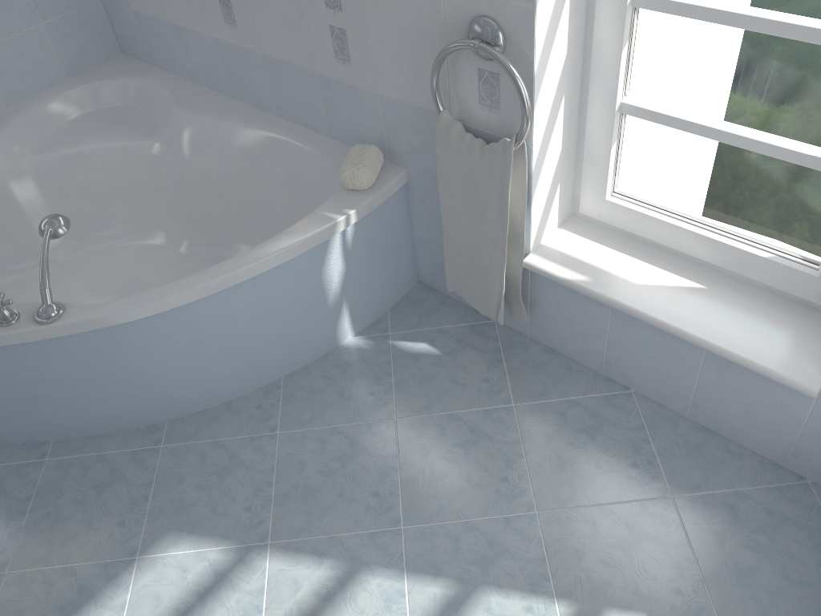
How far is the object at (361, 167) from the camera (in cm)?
204.5
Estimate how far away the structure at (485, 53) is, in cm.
166.9
